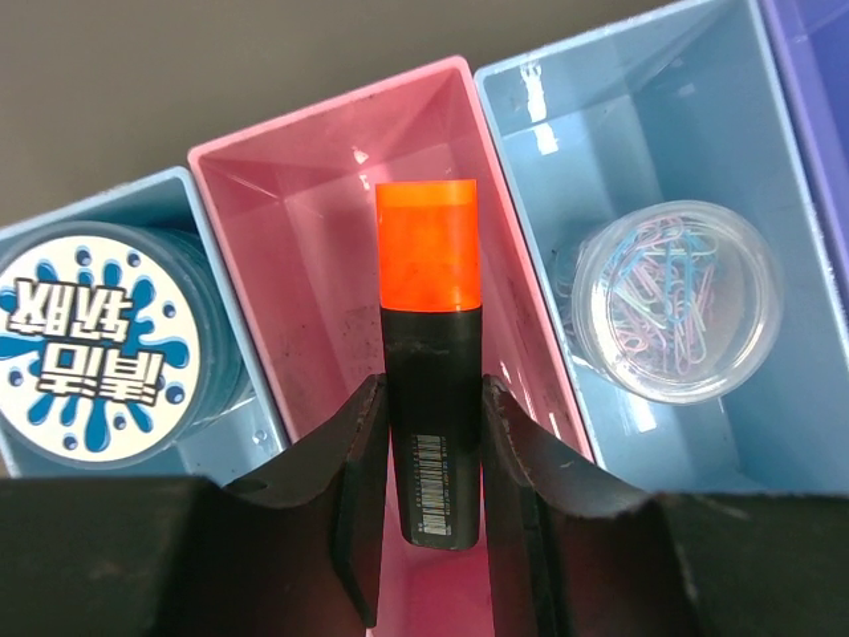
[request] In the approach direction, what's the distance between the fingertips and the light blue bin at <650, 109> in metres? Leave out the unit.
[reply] 0.10
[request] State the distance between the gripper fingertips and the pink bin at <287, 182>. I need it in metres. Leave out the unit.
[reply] 0.09
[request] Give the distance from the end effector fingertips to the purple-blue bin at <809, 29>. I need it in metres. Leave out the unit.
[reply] 0.19
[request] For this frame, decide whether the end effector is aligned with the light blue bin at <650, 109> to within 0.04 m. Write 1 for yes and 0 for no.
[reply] 0
